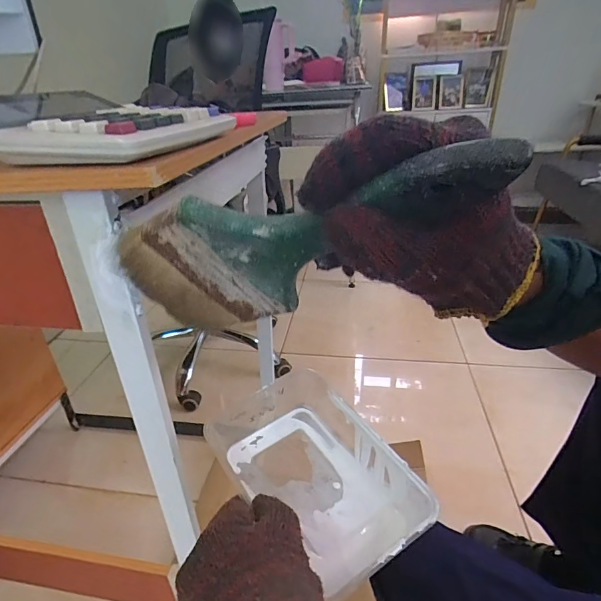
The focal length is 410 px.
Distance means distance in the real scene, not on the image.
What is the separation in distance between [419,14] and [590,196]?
1.125 meters

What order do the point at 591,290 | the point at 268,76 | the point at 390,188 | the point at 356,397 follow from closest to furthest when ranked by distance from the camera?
the point at 390,188, the point at 591,290, the point at 356,397, the point at 268,76

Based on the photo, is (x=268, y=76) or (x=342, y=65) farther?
(x=342, y=65)

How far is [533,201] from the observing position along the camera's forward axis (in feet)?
7.755

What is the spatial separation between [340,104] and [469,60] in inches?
40.72

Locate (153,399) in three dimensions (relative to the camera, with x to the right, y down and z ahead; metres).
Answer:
(-0.129, 0.087, 0.347)

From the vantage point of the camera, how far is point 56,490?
913 mm

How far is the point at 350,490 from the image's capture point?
0.346 metres

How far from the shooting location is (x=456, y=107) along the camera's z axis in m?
2.461

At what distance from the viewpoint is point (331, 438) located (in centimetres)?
38.4

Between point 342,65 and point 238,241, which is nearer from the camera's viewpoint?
point 238,241

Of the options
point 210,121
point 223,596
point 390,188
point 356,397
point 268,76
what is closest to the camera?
point 390,188

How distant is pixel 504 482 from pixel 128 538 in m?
0.814

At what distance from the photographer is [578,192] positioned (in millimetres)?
1653

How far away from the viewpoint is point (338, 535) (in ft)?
1.047

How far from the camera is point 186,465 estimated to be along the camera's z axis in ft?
3.303

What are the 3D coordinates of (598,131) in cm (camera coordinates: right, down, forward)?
(153.2, -86.4, 227.6)

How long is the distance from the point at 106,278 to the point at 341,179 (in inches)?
7.84

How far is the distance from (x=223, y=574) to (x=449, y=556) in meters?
0.378

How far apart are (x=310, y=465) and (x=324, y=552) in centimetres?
7.3

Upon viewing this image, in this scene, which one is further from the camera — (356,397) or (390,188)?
(356,397)

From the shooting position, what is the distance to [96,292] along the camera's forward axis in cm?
30.3

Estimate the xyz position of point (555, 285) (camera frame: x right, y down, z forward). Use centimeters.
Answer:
(14.1, -0.7, 23.8)
